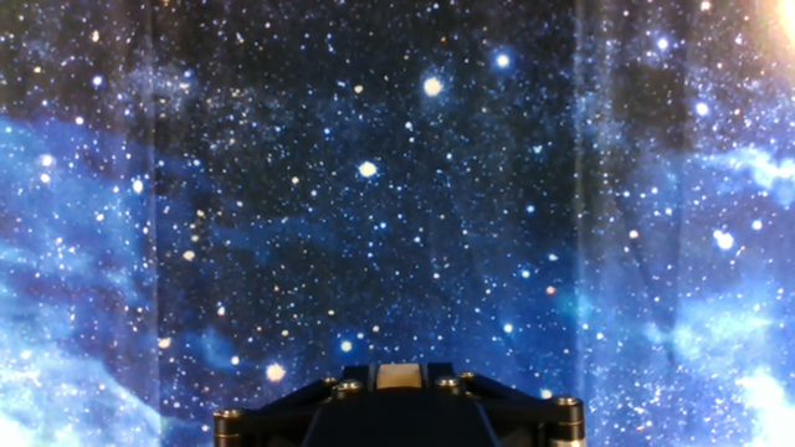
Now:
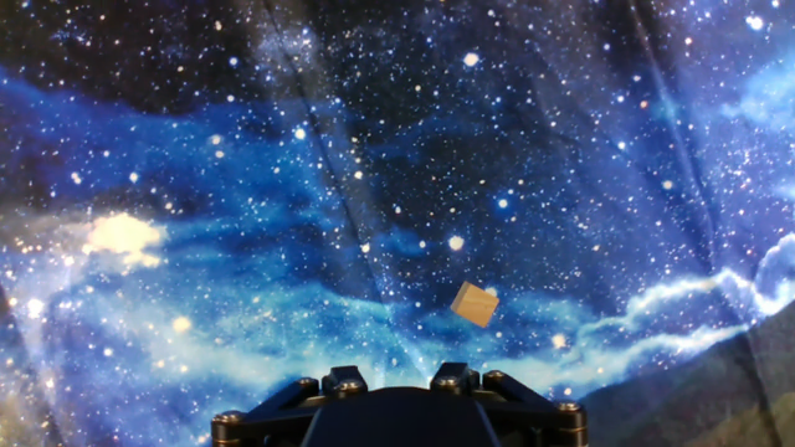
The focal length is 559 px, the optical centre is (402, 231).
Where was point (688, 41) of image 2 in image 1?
[633, 235]
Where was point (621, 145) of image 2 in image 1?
[508, 328]
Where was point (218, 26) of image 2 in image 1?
[94, 37]
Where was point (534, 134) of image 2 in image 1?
[411, 280]
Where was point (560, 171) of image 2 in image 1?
[426, 333]
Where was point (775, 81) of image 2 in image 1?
[726, 318]
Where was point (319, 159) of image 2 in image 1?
[147, 223]
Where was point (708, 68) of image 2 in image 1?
[647, 275]
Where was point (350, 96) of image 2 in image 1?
[214, 162]
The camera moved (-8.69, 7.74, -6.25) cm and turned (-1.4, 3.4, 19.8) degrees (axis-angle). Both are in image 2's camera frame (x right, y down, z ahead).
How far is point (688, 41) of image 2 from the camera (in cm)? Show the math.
Match in image 1: (633, 235)
Lens distortion: small
Corrected for the turn = (633, 235) rotated by (1.4, -3.4, -19.8) degrees = (582, 150)
Parallax in y = 150 - 41 = 109 px
Pixels from centre = 150 - 231 = -81 px
Depth = (focal length × move down - pixels from centre × move ahead) / parallax = (559 × 7.74 - (-81) × (-6.25)) / 109 = (4326.66 - 506.25) / 109 = 3820.41 / 109 = 35.0 cm
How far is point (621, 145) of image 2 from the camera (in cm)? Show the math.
Match in image 1: (508, 328)
Lens distortion: small
Corrected for the turn = (508, 328) rotated by (1.4, -3.4, -19.8) degrees = (498, 278)
Parallax in y = 278 - 145 = 133 px
Pixels from centre = 278 - 231 = 47 px
Depth = (focal length × move down - pixels from centre × move ahead) / parallax = (559 × 7.74 - 47 × (-6.25)) / 133 = (4326.66 - (-293.75)) / 133 = 4620.41 / 133 = 34.7 cm
